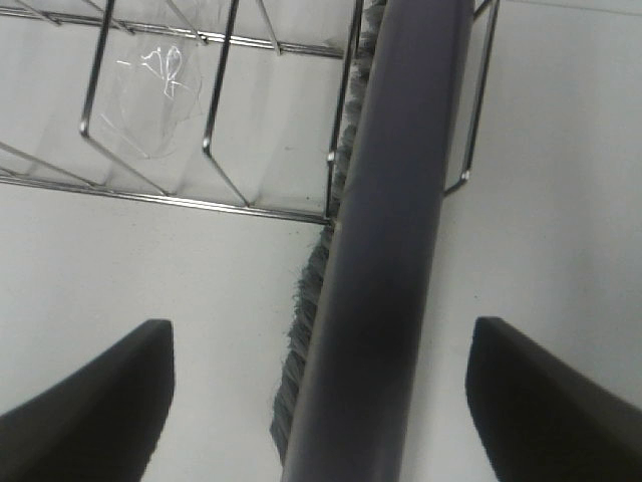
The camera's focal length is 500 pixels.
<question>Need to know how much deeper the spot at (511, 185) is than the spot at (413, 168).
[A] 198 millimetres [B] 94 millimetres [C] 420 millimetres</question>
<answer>[B] 94 millimetres</answer>
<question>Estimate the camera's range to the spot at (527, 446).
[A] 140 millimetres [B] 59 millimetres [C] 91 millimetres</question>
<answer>[C] 91 millimetres</answer>
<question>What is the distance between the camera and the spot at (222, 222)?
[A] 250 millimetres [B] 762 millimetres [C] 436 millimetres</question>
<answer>[A] 250 millimetres</answer>
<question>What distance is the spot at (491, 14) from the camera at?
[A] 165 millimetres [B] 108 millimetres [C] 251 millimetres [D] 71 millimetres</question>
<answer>[C] 251 millimetres</answer>
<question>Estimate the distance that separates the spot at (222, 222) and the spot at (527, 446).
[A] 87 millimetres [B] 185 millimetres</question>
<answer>[B] 185 millimetres</answer>
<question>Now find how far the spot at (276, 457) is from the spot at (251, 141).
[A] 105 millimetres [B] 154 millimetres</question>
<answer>[B] 154 millimetres</answer>
